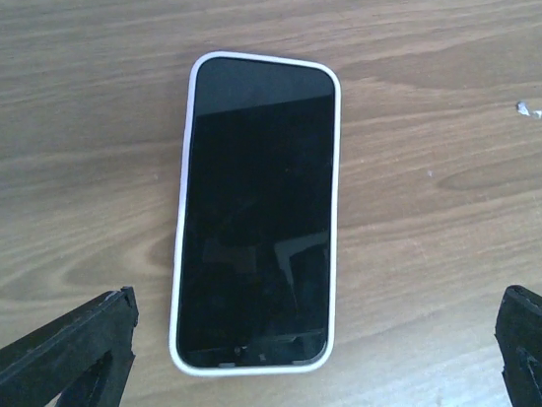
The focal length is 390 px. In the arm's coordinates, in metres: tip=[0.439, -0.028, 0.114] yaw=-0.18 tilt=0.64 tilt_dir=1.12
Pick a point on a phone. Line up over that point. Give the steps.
Phone: at (252, 301)
Spot straight below the gripper: (277, 278)
Error right in the picture ≈ -0.011 m
Error up in the picture ≈ -0.010 m
Picture right, in the arm's axes = (cos(yaw), sin(yaw)) = (cos(-0.18), sin(-0.18)) = (0.984, -0.179)
Picture up, in the arm's axes = (-sin(yaw), cos(yaw)) = (0.179, 0.984)
Move = error right × picture right + error up × picture up = -0.011 × (0.984, -0.179) + (-0.010) × (0.179, 0.984) = (-0.013, -0.008) m
New position = tip + move = (0.439, -0.028) + (-0.013, -0.008) = (0.426, -0.036) m
Length of the move = √((-0.013)² + (-0.008)²) = 0.015 m
Lined up already (within 0.02 m)? 0.015 < 0.02, so yes
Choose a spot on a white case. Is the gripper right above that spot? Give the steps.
White case: at (299, 368)
Spot straight below the gripper: (277, 278)
Error right in the picture ≈ 0.009 m
Error up in the picture ≈ -0.041 m
Picture right, in the arm's axes = (cos(yaw), sin(yaw)) = (cos(-0.18), sin(-0.18)) = (0.984, -0.179)
Picture up, in the arm's axes = (-sin(yaw), cos(yaw)) = (0.179, 0.984)
Move = error right × picture right + error up × picture up = 0.009 × (0.984, -0.179) + (-0.041) × (0.179, 0.984) = (0.002, -0.042) m
New position = tip + move = (0.439, -0.028) + (0.002, -0.042) = (0.441, -0.070) m
Length of the move = √(0.002² + (-0.042)²) = 0.042 m
Lined up (within 0.02 m)? 0.042 ≥ 0.02, so no
